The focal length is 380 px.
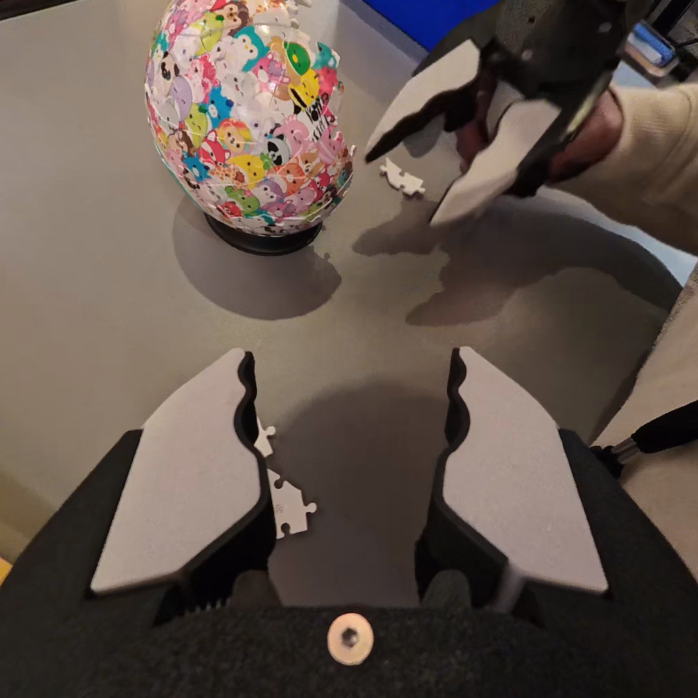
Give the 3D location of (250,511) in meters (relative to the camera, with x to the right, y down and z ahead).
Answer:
(-0.018, 0.030, 0.068)

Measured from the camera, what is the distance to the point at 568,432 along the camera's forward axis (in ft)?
0.283

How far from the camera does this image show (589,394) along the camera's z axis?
0.995 ft

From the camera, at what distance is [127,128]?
314 millimetres

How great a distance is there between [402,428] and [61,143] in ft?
1.062

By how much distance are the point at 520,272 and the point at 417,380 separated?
0.506 feet

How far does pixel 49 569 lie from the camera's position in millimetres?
59

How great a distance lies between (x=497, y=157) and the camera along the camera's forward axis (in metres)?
0.231

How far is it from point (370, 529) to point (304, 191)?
8.06 inches

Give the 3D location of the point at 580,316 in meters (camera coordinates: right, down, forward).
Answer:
(0.209, -0.027, 0.335)

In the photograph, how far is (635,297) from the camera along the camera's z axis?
360 mm

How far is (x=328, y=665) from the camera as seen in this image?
44 mm

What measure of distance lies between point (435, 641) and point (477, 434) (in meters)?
0.047

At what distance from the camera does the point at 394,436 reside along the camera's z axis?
0.254 meters

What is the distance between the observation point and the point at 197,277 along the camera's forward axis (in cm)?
27.3

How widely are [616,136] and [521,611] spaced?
364mm

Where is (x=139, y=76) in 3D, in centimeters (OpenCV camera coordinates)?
(-17.3, -22.4, 33.8)
